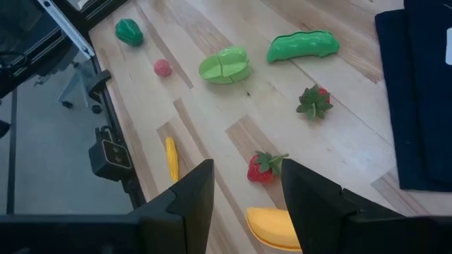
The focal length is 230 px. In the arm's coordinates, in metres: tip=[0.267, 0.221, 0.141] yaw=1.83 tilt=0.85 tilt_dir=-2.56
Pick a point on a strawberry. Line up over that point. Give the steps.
Strawberry: at (264, 168)
Spot straight below the gripper: (287, 204)
Error right in the image ≈ -0.016 m
Error up in the image ≈ 0.033 m
Image right, in the arm's axes = (cos(yaw), sin(yaw)) = (cos(1.83), sin(1.83)) = (-0.256, 0.967)
Image up, in the arm's axes = (-sin(yaw), cos(yaw)) = (-0.967, -0.256)
Move = error right * image right + error up * image up = -0.016 * (-0.256, 0.967) + 0.033 * (-0.967, -0.256) = (-0.028, -0.024) m
New position = tip + move = (0.267, 0.221) + (-0.028, -0.024) = (0.239, 0.197) m
Length of the move = sqrt((-0.028)^2 + (-0.024)^2) = 0.037 m
Lined up to begin with (within 0.02 m)? 0.037 >= 0.02, so no
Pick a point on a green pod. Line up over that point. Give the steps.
Green pod: at (314, 42)
Spot straight below the gripper: (287, 204)
Error right in the image ≈ 0.057 m
Error up in the image ≈ 0.194 m
Image right, in the arm's axes = (cos(yaw), sin(yaw)) = (cos(1.83), sin(1.83)) = (-0.256, 0.967)
Image up, in the arm's axes = (-sin(yaw), cos(yaw)) = (-0.967, -0.256)
Move = error right * image right + error up * image up = 0.057 * (-0.256, 0.967) + 0.194 * (-0.967, -0.256) = (-0.202, 0.005) m
New position = tip + move = (0.267, 0.221) + (-0.202, 0.005) = (0.065, 0.226) m
Length of the move = sqrt((-0.202)^2 + 0.005^2) = 0.202 m
Lined up to begin with (within 0.02 m)? 0.202 >= 0.02, so no
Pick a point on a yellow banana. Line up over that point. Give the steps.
Yellow banana: at (171, 152)
Spot straight below the gripper: (287, 204)
Error right in the image ≈ -0.146 m
Error up in the image ≈ 0.073 m
Image right, in the arm's axes = (cos(yaw), sin(yaw)) = (cos(1.83), sin(1.83)) = (-0.256, 0.967)
Image up, in the arm's axes = (-sin(yaw), cos(yaw)) = (-0.967, -0.256)
Move = error right * image right + error up * image up = -0.146 * (-0.256, 0.967) + 0.073 * (-0.967, -0.256) = (-0.033, -0.160) m
New position = tip + move = (0.267, 0.221) + (-0.033, -0.160) = (0.234, 0.061) m
Length of the move = sqrt((-0.033)^2 + (-0.160)^2) = 0.163 m
Lined up to begin with (within 0.02 m)? 0.163 >= 0.02, so no
